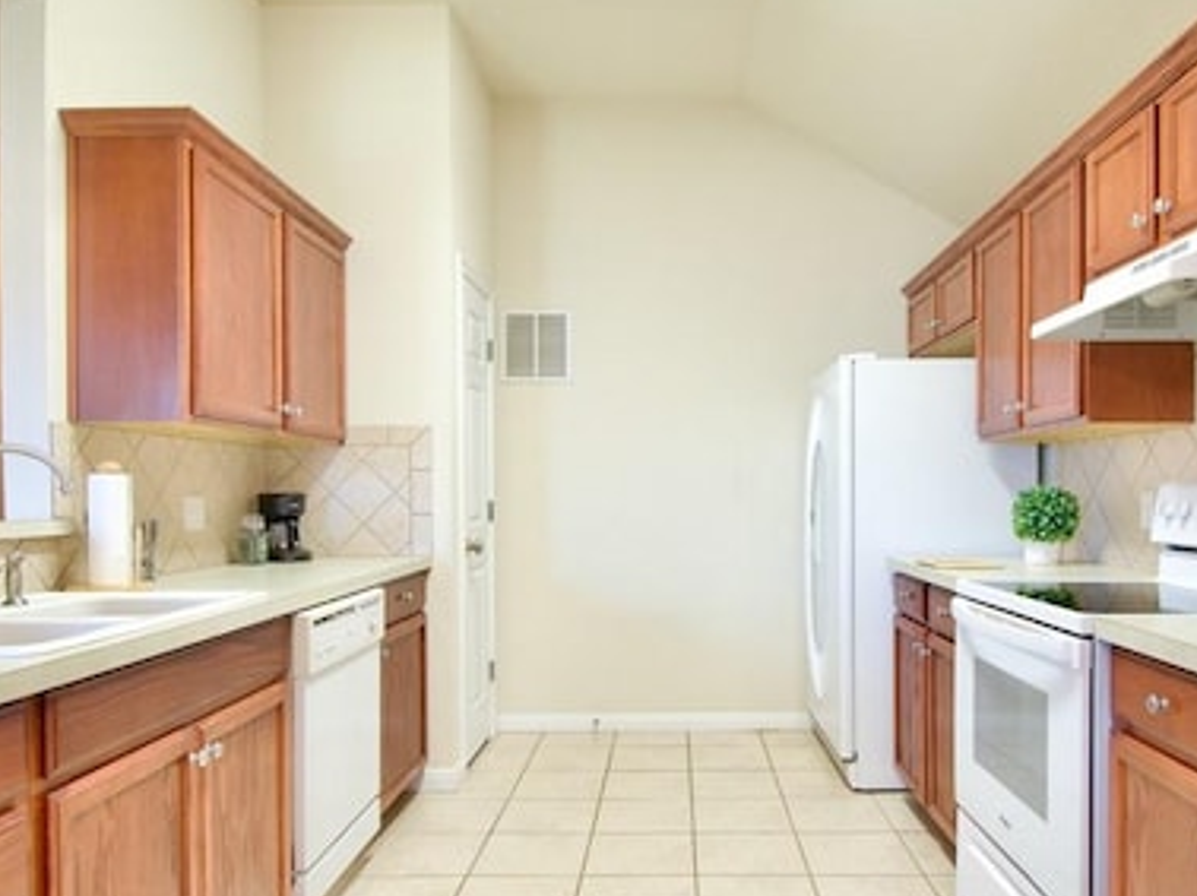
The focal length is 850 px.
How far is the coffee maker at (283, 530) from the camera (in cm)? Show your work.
Edge pixels: (283, 490), (283, 561)
Actual span ≈ 25.2 cm
Span in the image = 561 - 490 = 71 px
Depth = focal length · actual span / span in the image = 850 · 25.2 / 71 = 301.7 cm
